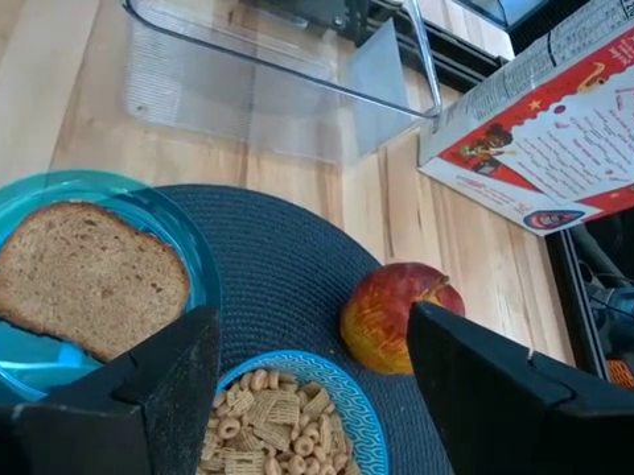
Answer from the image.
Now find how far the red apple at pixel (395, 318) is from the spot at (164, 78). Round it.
roughly 26 centimeters

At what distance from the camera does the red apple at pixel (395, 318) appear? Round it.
roughly 27 centimeters

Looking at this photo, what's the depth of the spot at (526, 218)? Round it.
roughly 50 centimeters

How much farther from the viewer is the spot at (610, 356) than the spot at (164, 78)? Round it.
roughly 71 centimeters

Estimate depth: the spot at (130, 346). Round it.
roughly 24 centimeters

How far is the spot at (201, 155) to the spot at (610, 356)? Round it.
roughly 111 centimeters

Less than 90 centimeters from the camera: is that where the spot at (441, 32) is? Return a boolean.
true

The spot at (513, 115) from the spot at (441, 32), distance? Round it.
roughly 25 centimeters

